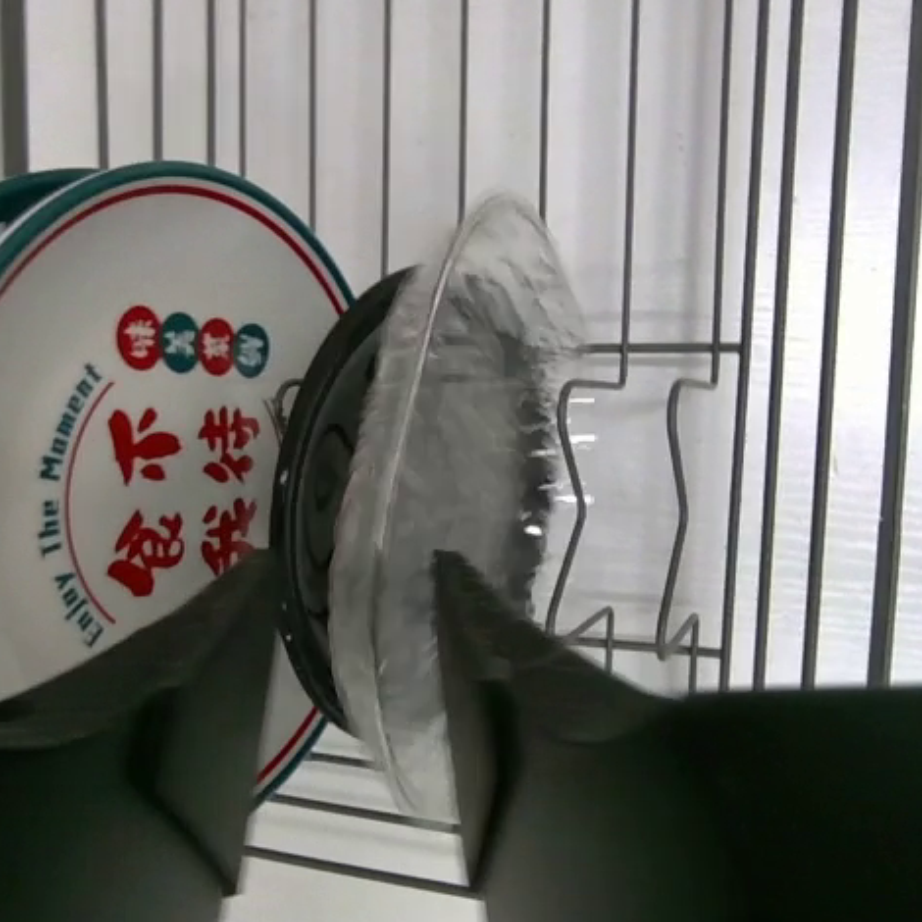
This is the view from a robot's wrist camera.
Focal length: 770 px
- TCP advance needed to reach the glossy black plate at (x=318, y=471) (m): 0.045
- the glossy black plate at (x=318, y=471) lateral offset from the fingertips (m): left 0.010
